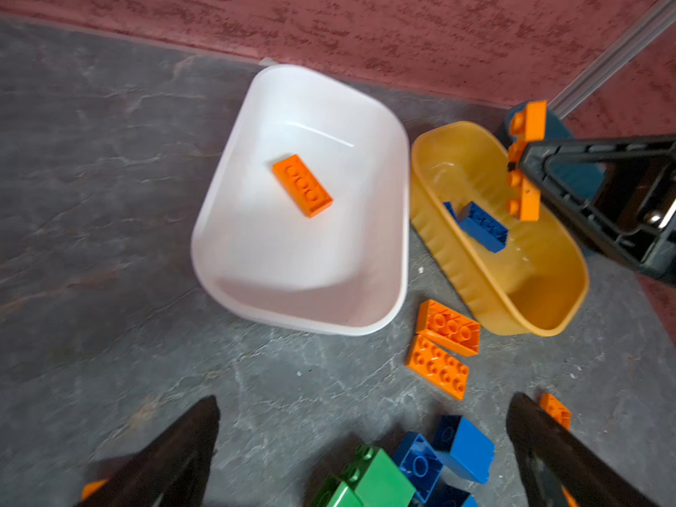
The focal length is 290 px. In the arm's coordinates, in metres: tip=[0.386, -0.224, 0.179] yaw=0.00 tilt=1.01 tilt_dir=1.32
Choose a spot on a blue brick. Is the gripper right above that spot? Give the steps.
Blue brick: pixel (484, 226)
Where the gripper would land: (280, 416)
Error right in the image ~ 0.228 m
Error up in the image ~ 0.197 m
Image right, in the arm's axes = (cos(yaw), sin(yaw)) = (cos(0.00), sin(0.00)) = (1.000, 0.000)
Image up, in the arm's axes = (-sin(yaw), cos(yaw)) = (0.000, 1.000)
Move = error right * image right + error up * image up = 0.228 * (1.000, 0.000) + 0.197 * (0.000, 1.000) = (0.228, 0.197) m
New position = tip + move = (0.386, -0.224) + (0.228, 0.197) = (0.614, -0.027) m
Length of the move = sqrt(0.228**2 + 0.197**2) = 0.301 m
Lined up (within 0.02 m)? 0.301 >= 0.02, so no
